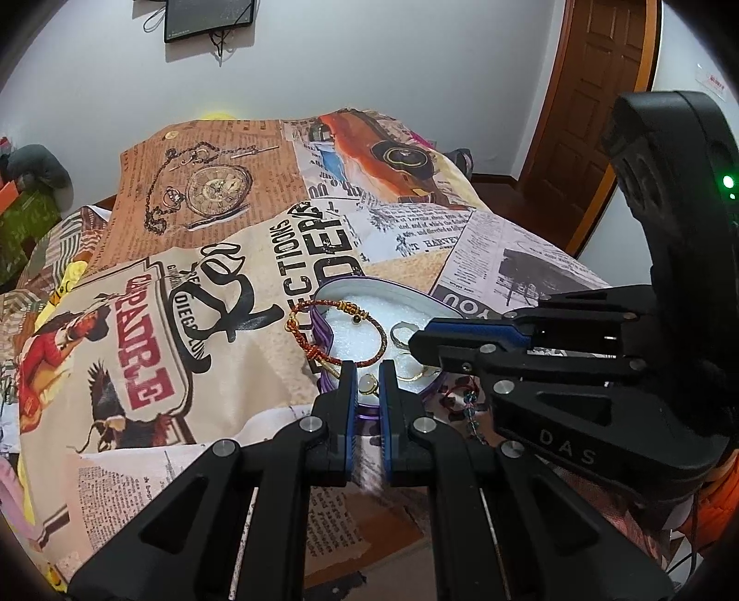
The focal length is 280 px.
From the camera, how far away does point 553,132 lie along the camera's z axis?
1.413 meters

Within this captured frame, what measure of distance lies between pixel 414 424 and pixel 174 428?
0.526 ft

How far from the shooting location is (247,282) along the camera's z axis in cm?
21.5

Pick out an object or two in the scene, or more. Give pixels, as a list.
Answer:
- red corded bracelet (464, 402)
- pale round earring (367, 383)

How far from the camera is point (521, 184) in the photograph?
1856mm

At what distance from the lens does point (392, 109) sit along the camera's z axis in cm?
129.2

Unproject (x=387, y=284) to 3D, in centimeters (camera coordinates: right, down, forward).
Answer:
(1.2, -1.0, 19.7)

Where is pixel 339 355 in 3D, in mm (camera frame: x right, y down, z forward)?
(-18, 33, 163)

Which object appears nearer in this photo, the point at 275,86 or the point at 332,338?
the point at 332,338

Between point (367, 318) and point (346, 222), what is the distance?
5.11 inches

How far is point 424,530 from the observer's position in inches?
4.02

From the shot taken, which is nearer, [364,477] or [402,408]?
[402,408]

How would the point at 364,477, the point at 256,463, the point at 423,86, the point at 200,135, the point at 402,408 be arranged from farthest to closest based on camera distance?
the point at 423,86, the point at 200,135, the point at 364,477, the point at 402,408, the point at 256,463

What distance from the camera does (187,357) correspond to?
0.184 meters

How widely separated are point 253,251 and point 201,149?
0.397 metres

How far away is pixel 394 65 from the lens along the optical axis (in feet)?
3.573

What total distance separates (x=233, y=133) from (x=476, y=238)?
60.4 cm

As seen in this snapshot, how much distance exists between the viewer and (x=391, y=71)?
1.111 m
